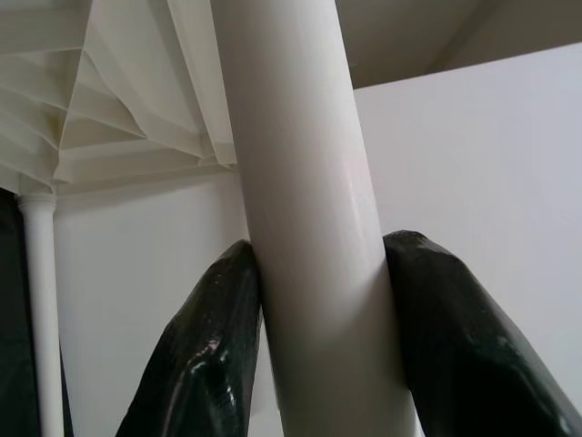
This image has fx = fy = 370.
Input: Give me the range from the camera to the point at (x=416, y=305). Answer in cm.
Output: 6.9 cm
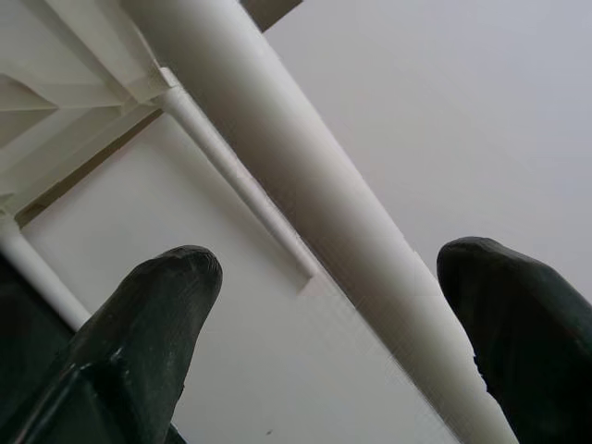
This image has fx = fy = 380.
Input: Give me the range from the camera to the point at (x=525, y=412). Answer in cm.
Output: 6.9 cm
